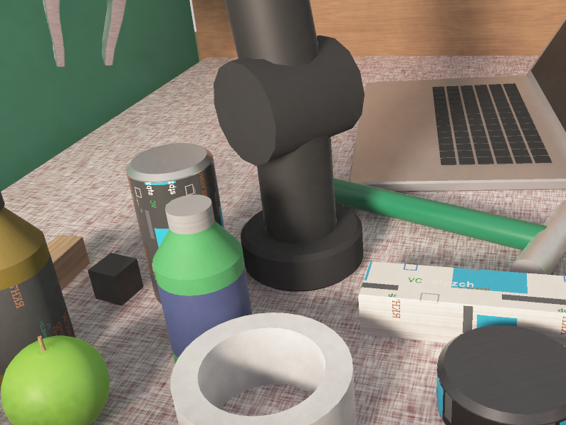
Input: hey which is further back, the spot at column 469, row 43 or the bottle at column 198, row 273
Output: The spot at column 469, row 43
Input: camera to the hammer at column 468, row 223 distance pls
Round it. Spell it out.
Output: Fifty-seven centimetres
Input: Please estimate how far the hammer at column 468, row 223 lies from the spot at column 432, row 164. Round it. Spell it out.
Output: Fourteen centimetres
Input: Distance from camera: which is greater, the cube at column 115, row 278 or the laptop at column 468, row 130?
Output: The laptop
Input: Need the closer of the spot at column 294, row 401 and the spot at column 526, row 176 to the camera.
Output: The spot at column 294, row 401
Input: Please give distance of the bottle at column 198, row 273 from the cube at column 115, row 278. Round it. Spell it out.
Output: Fifteen centimetres
